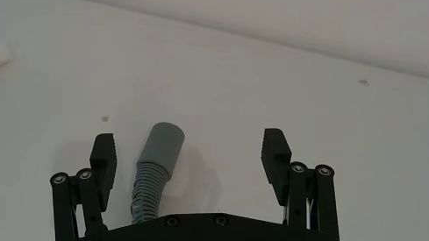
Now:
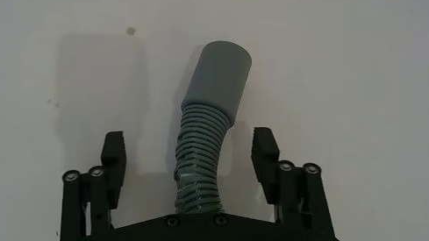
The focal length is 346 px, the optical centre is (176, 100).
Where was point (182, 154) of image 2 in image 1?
[135, 194]
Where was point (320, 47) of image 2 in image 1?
[237, 124]
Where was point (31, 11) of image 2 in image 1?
[35, 108]
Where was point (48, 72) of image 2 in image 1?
[47, 148]
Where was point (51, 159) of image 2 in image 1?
[47, 207]
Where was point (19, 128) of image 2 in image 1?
[26, 187]
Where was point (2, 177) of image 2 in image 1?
[12, 220]
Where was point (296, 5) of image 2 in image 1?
[220, 96]
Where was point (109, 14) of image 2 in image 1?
[89, 108]
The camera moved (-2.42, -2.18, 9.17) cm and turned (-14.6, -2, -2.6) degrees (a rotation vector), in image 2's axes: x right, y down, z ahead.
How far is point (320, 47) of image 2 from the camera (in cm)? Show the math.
In image 1: (237, 124)
Lens distortion: small
Corrected for the turn = (237, 124) rotated by (14.6, 2, 2.6) degrees = (251, 38)
Shift in x = 251 - 320 = -69 px
Pixels from centre = 251 - 176 = 75 px
Depth = (focal length × move right - pixels from centre × move ahead) / shift = (346 × (-2.42) - 75 × 9.17) / (-69) = (-837.32 - 687.75) / (-69) = -1525.07 / (-69) = 22.1 cm
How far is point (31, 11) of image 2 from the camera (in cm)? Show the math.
In image 1: (35, 108)
Lens distortion: small
Corrected for the turn = (35, 108) rotated by (14.6, 2, 2.6) degrees = (47, 13)
Shift in x = 47 - 31 = 16 px
Pixels from centre = 47 - 176 = -129 px
Depth = (focal length × move right - pixels from centre × move ahead) / shift = (346 × (-2.42) - (-129) × 9.17) / 16 = (-837.32 - (-1182.93)) / 16 = 345.61 / 16 = 21.6 cm
